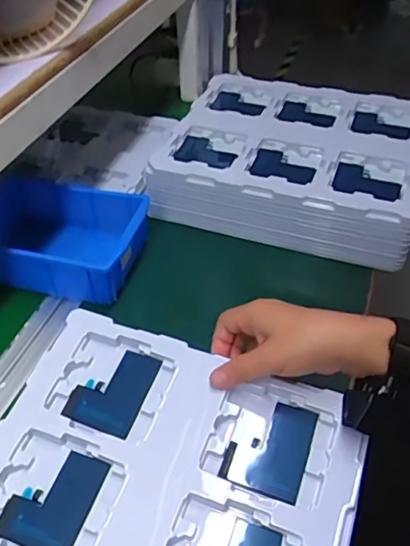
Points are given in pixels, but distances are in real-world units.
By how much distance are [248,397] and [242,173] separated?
30.6cm

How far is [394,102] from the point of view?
0.761 m

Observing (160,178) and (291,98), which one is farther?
(291,98)

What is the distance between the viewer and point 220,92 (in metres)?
0.830

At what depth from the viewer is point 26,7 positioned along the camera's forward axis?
568mm

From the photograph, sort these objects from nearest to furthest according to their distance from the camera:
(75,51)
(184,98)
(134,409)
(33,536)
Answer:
(33,536), (134,409), (75,51), (184,98)

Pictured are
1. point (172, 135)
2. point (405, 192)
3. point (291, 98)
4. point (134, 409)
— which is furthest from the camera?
point (291, 98)

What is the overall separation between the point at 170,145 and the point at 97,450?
1.362ft

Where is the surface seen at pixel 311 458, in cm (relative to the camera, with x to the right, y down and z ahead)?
(8.3, 14.4, 42.8)

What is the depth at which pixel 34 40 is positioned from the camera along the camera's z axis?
1.814 ft

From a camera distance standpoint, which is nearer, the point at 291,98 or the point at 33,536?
the point at 33,536

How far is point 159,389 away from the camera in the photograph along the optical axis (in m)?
0.467

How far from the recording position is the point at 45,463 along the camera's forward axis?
427 mm

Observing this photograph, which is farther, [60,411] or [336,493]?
[60,411]

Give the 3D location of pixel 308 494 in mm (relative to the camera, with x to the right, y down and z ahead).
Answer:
(76, 164, 407)

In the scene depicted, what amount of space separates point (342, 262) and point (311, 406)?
254 mm

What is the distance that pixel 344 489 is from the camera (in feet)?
1.323

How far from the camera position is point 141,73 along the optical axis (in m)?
0.980

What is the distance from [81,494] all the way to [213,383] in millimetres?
134

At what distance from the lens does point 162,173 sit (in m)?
0.666

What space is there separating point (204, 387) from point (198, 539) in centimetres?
11.7

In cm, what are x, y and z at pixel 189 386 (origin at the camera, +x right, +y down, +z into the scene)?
(-1.3, 9.5, 45.9)

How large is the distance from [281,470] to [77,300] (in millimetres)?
298
